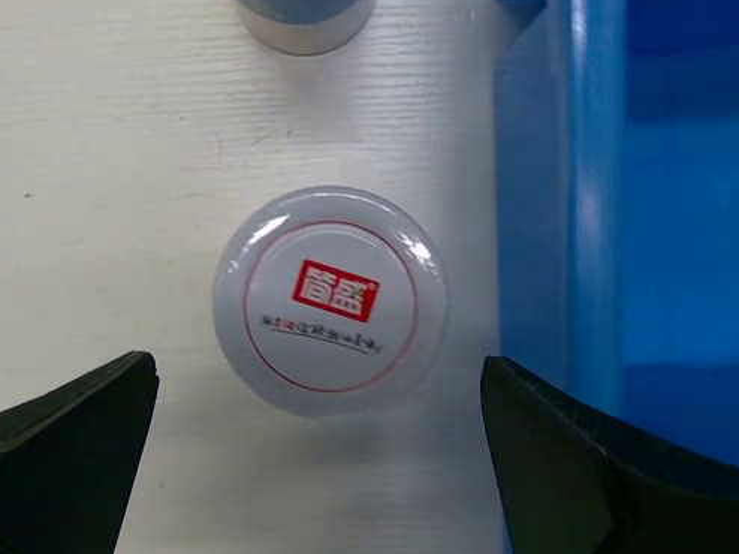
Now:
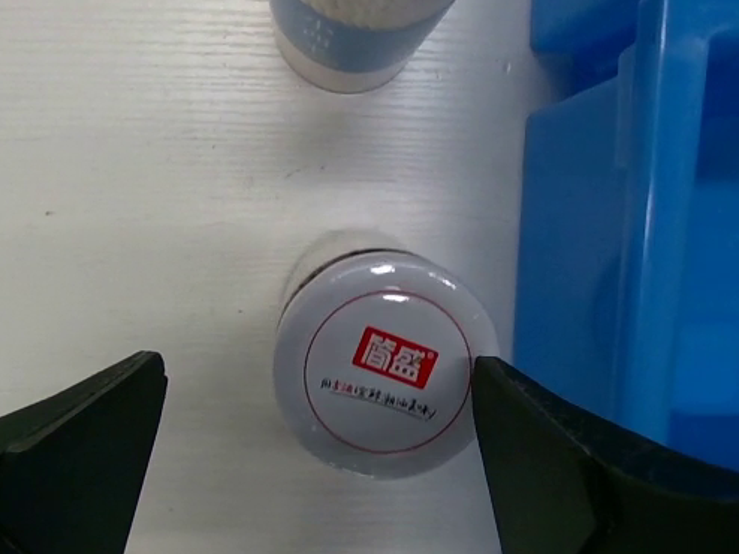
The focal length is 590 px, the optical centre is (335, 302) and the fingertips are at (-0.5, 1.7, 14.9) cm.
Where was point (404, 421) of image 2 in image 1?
[351, 357]
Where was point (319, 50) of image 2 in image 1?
out of view
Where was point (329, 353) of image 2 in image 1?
[267, 290]
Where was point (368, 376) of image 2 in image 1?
[309, 311]
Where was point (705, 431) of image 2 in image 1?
[705, 385]
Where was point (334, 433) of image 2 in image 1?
[281, 374]
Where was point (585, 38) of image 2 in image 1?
out of view
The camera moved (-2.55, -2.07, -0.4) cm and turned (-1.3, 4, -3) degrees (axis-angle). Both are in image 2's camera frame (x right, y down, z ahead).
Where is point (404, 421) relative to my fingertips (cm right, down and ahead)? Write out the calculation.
Same point in image 1: (351, 357)
Lens distortion: small
Without the rotation = (351, 357) rotated by (1.3, -4, 3) degrees = (307, 343)
Shift in x = 307 - 404 = -97 px
Pixels from centre = 307 - 335 = -28 px
Depth = (focal length × move right - pixels from centre × move ahead) / shift = (590 × (-2.55) - (-28) × (-0.4)) / (-97) = (-1504.5 - 11.2) / (-97) = -1515.7 / (-97) = 15.6 cm
Right of the camera = (x - centre x) × depth / focal length = (404 - 335) × 15.6 / 590 = 1.8 cm
Down from the camera = (y - centre y) × depth / focal length = (421 - 302) × 15.6 / 590 = 3.1 cm
From the fingertips = (right, down, depth) - fingertips = (1.8, 3.1, 15.6) - (-0.5, 1.7, 14.9) = (2.3, 1.4, 0.7) cm
Between the fingers? maybe
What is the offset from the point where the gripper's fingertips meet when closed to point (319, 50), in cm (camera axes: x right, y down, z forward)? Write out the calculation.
Same point in image 1: out of view, so can't triangulate
Estimated depth ≈ 17.8 cm
Right of the camera = (x - centre x) × depth / focal length = (319 - 335) × 17.8 / 590 = -0.5 cm
Down from the camera = (y - centre y) × depth / focal length = (50 - 302) × 17.8 / 590 = -7.6 cm
From the fingertips = (right, down, depth) - fingertips = (-0.5, -7.6, 17.8) - (-0.5, 1.7, 14.9) = (0.0, -9.3, 2.9) cm
Between the fingers? no
